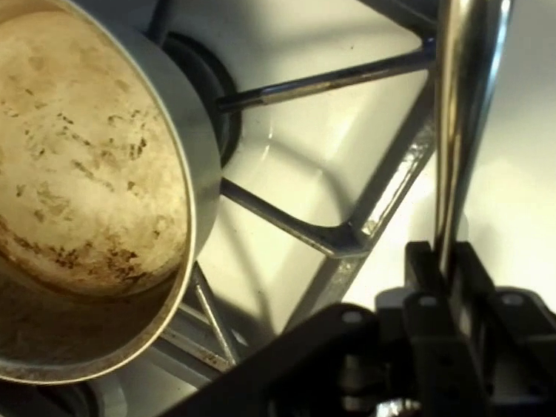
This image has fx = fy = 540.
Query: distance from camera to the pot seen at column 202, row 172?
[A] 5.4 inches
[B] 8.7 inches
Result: B
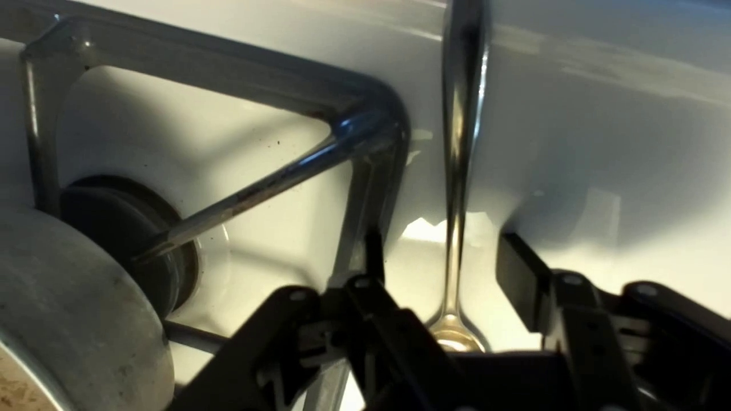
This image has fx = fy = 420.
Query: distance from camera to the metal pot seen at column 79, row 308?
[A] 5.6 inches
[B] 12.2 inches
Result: A
